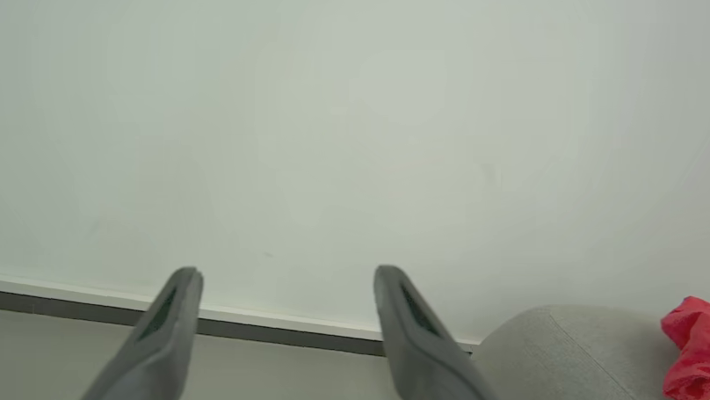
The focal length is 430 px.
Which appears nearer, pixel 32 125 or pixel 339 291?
pixel 32 125

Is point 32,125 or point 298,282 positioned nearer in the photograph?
point 32,125

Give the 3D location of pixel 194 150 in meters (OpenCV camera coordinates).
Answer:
(-0.237, -0.075, 0.618)

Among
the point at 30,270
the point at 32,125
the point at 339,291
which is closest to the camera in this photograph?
the point at 32,125

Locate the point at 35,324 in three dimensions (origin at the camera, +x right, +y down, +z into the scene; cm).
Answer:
(-53.2, 20.6, 61.4)

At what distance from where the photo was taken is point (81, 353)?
605 mm

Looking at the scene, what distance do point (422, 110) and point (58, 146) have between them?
0.545m

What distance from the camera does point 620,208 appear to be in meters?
0.912

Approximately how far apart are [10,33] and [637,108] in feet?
3.174

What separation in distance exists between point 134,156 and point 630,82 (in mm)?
801

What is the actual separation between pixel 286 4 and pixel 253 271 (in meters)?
0.420

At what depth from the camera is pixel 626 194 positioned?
0.900 meters

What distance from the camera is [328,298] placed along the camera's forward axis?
80.5cm

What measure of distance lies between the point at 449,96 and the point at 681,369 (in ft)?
1.484

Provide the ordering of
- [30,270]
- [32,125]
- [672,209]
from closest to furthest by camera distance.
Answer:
[32,125] < [30,270] < [672,209]

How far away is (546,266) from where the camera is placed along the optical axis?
36.56 inches

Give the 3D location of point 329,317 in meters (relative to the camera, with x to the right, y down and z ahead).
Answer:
(-0.049, 0.232, 0.827)

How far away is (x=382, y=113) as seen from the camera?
0.688 metres

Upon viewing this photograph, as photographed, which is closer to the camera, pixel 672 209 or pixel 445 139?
pixel 445 139

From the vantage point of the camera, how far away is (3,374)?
515mm

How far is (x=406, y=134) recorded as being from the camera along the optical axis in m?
0.715

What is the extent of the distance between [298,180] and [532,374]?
42.7cm

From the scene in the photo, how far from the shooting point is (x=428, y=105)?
0.706 meters
